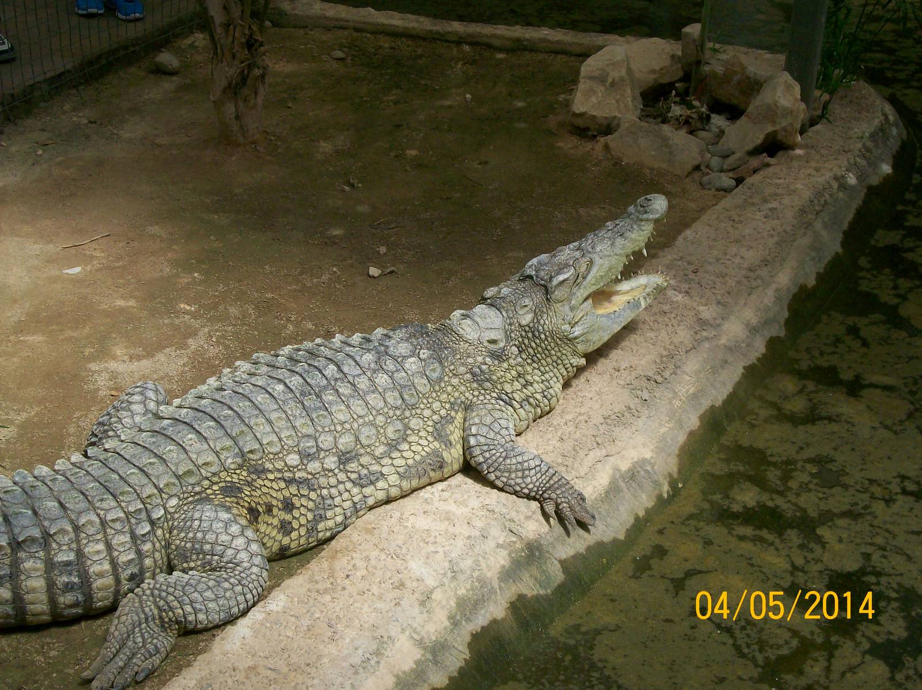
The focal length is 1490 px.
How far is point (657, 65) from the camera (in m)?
4.73
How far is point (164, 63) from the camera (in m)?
4.99
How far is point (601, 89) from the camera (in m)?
4.44
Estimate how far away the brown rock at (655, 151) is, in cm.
428.7
